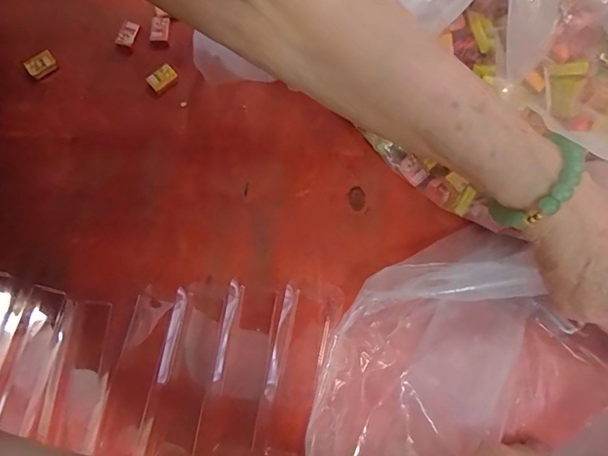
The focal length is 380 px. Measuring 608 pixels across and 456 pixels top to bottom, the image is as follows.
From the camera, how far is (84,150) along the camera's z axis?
344 mm

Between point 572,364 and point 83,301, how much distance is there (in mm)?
392

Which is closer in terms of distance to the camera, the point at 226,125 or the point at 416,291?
the point at 416,291

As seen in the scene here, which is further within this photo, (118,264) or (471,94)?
(118,264)

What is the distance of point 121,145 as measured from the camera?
0.35 meters

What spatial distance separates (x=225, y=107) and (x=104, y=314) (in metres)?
0.21

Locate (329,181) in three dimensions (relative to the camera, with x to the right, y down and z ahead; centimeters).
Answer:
(2.2, -4.1, 33.2)

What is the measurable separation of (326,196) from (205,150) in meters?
0.12

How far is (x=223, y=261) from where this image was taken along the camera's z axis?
32.2 centimetres

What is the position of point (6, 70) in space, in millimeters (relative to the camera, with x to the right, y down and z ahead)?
(-280, -149, 359)

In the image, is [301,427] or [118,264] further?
[118,264]

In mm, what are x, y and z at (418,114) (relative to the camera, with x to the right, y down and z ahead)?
(63, -62, 209)

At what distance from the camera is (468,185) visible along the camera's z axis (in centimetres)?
29.5

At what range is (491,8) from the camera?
0.921 ft

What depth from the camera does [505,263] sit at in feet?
0.88

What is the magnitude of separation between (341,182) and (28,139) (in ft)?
0.94

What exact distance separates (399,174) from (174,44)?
0.25 m

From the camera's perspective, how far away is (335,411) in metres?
0.28

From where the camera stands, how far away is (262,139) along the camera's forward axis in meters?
0.34

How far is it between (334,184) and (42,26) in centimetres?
32.4

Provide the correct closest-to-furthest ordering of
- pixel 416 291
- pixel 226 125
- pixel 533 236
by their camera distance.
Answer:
pixel 533 236 → pixel 416 291 → pixel 226 125

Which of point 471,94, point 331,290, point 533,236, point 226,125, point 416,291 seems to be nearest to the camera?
point 471,94

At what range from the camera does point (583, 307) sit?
0.743 feet
